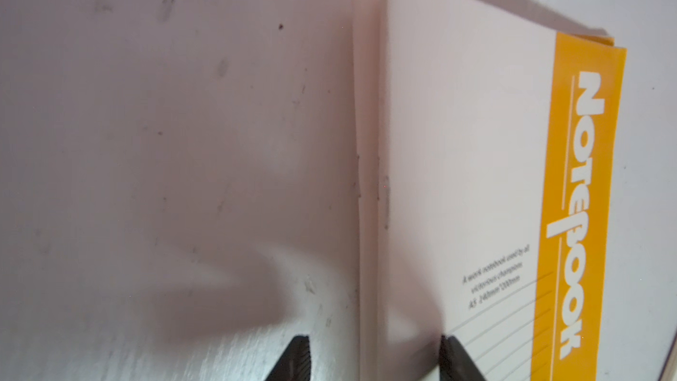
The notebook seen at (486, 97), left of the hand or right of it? right
